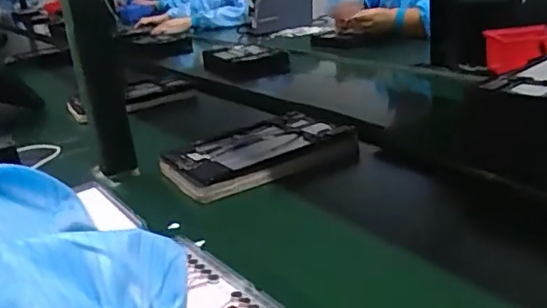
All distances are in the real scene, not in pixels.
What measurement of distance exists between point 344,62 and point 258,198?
81.3 cm

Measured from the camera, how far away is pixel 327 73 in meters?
1.523

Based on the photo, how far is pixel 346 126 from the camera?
0.823 meters

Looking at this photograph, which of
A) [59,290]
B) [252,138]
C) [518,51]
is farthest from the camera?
[518,51]

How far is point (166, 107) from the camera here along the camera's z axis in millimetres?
1204

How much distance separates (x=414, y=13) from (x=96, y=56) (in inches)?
37.04

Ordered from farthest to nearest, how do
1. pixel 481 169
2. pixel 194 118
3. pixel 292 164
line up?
1. pixel 194 118
2. pixel 292 164
3. pixel 481 169

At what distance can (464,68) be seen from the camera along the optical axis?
3.604 ft

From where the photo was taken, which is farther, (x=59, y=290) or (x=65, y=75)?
(x=65, y=75)

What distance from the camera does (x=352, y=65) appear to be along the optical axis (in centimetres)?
144.3

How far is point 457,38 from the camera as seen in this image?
1335 mm

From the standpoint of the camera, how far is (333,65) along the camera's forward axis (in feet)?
4.901

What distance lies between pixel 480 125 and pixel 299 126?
0.271m

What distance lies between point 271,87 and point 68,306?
1392mm

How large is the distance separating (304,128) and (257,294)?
1.446 ft

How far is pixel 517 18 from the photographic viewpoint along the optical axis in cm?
122.0

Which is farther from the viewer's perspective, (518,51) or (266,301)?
(518,51)

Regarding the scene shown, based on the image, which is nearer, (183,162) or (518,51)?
(183,162)

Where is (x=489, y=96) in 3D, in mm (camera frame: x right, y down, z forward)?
(264, -70, 696)

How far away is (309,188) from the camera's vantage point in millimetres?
724

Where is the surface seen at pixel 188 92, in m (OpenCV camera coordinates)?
(-0.189, -0.135, 1.242)

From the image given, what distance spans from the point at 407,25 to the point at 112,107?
0.961 meters

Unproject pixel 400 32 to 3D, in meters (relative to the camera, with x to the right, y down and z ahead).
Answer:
(0.338, -0.325, 1.513)
